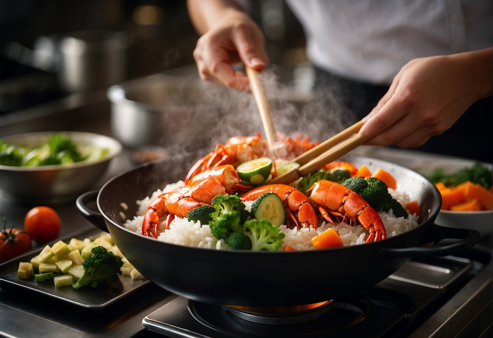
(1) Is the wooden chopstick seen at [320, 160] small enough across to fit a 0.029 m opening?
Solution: Yep.
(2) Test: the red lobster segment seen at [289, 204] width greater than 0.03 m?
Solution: Yep.
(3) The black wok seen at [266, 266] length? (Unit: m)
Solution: 0.397 m.
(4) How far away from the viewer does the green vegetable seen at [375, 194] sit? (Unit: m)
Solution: 0.911 m.
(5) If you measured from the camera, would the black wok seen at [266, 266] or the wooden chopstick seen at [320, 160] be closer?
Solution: The black wok.
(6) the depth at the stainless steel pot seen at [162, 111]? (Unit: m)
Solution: 1.306 m.
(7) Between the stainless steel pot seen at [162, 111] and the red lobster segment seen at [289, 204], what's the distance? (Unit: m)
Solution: 0.456 m.
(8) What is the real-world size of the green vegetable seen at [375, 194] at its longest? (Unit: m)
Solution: 0.080 m.
